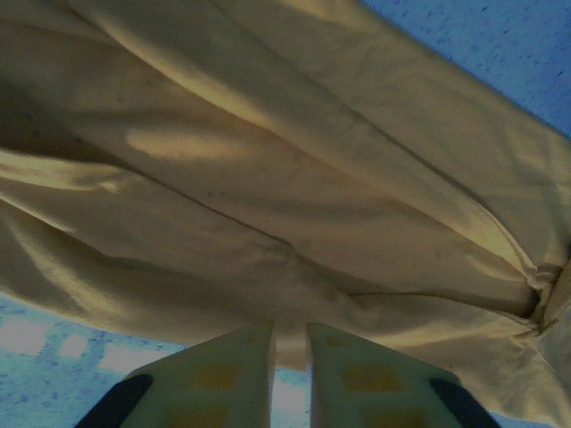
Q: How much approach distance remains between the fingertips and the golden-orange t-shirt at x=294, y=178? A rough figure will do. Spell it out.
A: One hundred twenty-two millimetres.
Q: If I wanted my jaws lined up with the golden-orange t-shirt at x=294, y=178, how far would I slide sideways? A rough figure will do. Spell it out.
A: Right two millimetres.
